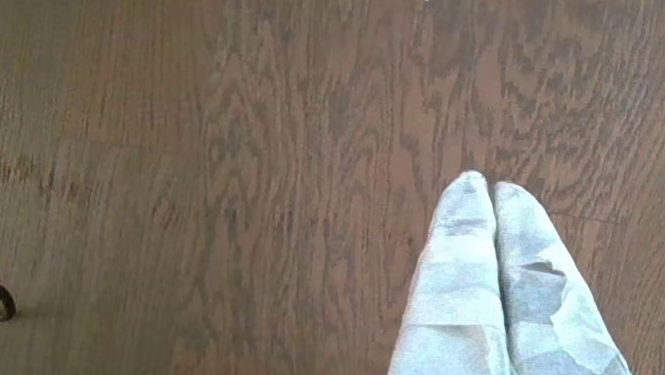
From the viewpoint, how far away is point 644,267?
544mm

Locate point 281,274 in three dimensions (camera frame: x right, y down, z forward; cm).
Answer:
(-4.4, 7.8, 57.9)

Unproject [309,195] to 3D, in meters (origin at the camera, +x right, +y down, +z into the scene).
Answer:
(-0.019, 0.008, 0.580)

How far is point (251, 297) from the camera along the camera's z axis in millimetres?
581

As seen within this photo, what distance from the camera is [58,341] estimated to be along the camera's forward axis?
0.60 meters

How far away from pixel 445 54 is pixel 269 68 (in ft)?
0.52

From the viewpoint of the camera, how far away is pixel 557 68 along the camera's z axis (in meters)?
0.56

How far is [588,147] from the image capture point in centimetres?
55.2

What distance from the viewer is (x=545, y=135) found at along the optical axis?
55.8 centimetres

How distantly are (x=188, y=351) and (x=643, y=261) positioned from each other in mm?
419

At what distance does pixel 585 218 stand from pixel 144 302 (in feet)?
1.32

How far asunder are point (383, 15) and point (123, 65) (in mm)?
235

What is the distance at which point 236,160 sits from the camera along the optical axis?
589 mm

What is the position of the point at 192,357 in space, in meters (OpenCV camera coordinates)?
(-0.123, 0.152, 0.584)

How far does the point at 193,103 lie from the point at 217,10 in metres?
0.09

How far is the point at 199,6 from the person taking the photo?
60.0 cm

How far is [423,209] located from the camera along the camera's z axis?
0.57 metres

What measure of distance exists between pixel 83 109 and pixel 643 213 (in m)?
0.51
